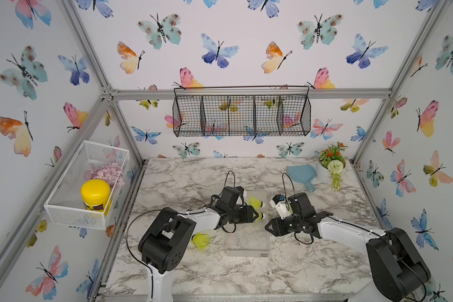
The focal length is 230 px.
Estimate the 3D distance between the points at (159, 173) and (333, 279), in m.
0.938
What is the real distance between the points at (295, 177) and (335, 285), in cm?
51.8
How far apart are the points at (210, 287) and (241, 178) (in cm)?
53.7
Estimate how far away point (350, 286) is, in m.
0.834
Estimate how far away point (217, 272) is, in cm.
86.3
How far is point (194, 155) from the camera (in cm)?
124.7
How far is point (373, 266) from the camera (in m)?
0.484
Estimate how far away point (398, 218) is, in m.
1.029
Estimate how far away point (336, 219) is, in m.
0.631
